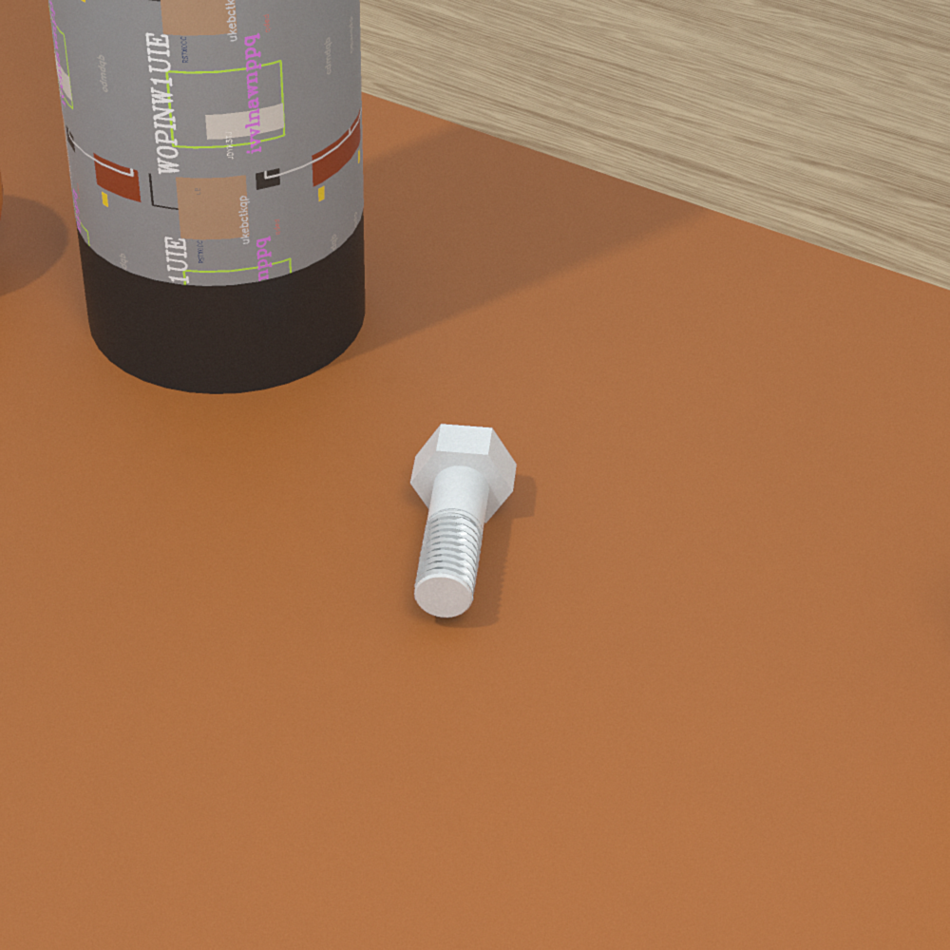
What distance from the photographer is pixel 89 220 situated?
0.619 m

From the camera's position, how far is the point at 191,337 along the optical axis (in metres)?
0.625

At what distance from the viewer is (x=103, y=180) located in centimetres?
60.1

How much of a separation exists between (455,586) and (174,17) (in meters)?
0.168

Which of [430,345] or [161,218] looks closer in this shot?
[161,218]

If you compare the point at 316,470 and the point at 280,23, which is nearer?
the point at 280,23

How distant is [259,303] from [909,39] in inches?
73.57

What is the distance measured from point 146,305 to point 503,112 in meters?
1.630

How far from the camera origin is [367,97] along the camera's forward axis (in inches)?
30.54

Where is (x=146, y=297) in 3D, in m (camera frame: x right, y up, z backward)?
(-0.097, 0.052, -0.620)

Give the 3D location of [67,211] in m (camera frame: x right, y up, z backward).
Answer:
(-0.138, 0.090, -0.714)

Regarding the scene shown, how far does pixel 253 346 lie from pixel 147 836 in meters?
0.176

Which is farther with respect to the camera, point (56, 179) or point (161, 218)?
point (56, 179)

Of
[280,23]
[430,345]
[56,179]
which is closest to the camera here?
[280,23]

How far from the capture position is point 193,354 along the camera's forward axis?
2.063 feet

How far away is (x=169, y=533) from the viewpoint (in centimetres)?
58.9

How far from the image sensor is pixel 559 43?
233.0 centimetres

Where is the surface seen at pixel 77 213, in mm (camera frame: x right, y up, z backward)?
(-119, 78, -628)

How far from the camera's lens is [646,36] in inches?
92.34

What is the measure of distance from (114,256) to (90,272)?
0.067 ft

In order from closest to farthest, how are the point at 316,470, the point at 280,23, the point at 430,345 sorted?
the point at 280,23, the point at 316,470, the point at 430,345

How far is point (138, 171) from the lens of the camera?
591mm

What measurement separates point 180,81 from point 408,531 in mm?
139
